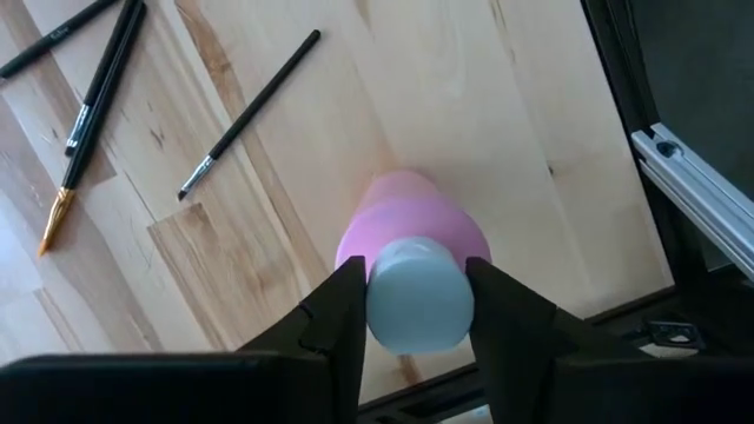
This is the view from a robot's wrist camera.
how far is the hand from the pink bottle at the finger tips
0.5 in
In the wrist-mounted camera's picture, how far above or below the tool's aim does the single brush appear?
1.3 in up
Find the distance between the single brush and the camera.
9.7 in
